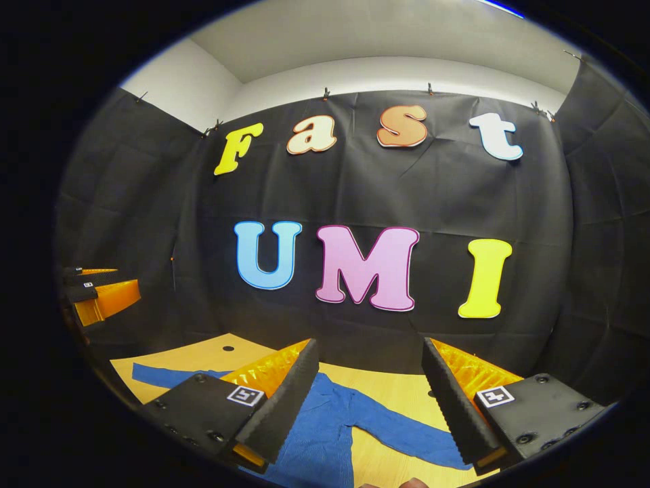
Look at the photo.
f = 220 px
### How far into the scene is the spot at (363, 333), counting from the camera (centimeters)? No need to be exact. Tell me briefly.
I'd say 69 centimetres.

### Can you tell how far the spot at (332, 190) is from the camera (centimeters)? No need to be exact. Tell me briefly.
Estimated at 74 centimetres.

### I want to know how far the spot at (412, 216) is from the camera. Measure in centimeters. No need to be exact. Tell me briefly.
The camera is 63 centimetres from the spot at (412, 216).

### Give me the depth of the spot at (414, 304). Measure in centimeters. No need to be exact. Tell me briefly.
62 centimetres from the camera.

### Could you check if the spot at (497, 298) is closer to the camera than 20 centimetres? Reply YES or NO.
NO.

